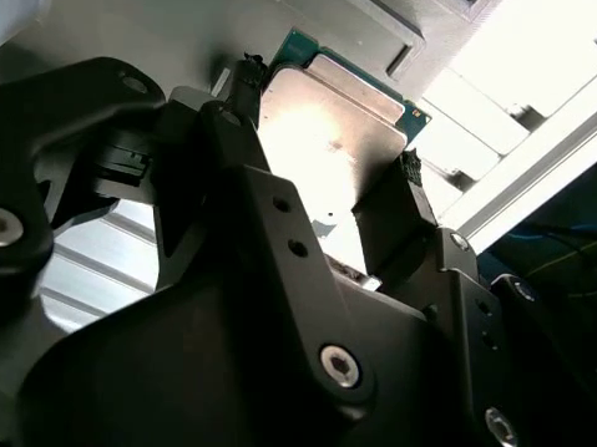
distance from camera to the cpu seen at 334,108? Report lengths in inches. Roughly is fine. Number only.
6
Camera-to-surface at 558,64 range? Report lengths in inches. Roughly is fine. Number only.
8
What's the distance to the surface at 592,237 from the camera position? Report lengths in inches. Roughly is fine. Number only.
52
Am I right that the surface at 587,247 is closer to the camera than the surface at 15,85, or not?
No.
